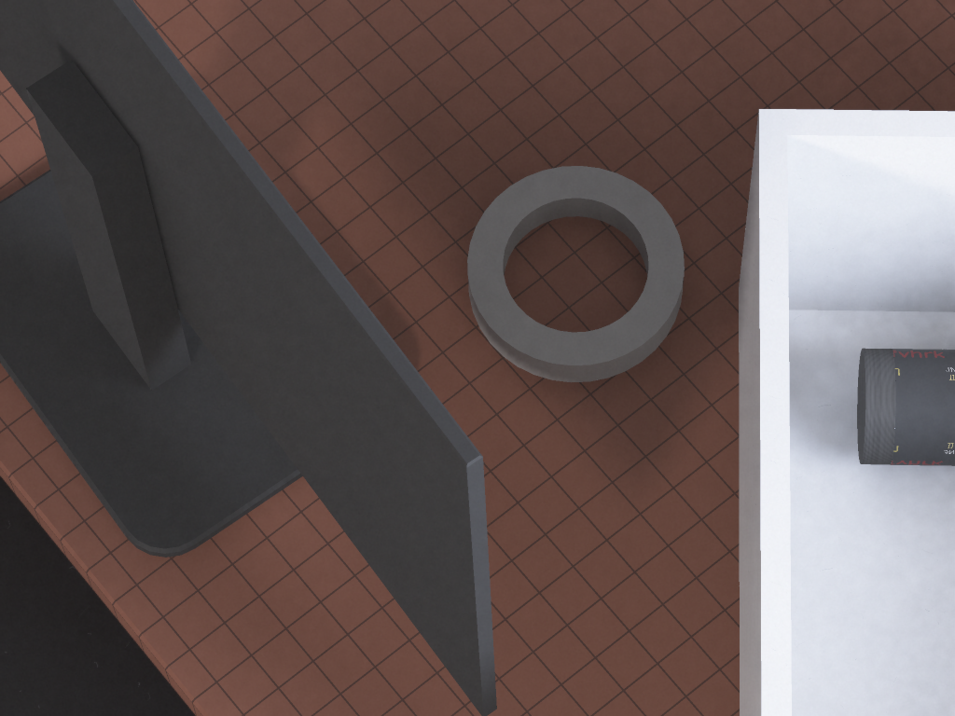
[INFO] pixel (39,321) camera distance: 2.00 metres
[INFO] straight-line distance pixel (39,321) to the monitor at (216,333): 0.17 metres
[INFO] viewer distance to the monitor at (216,333): 1.86 metres
[INFO] more distant of pixel (651,321) / pixel (405,429): pixel (651,321)
[INFO] viewer distance to pixel (341,516): 1.86 metres
[INFO] camera depth of pixel (679,300): 1.99 metres
[INFO] pixel (449,388) z distance from camera: 1.99 metres
[INFO] range to pixel (764,461): 1.74 metres
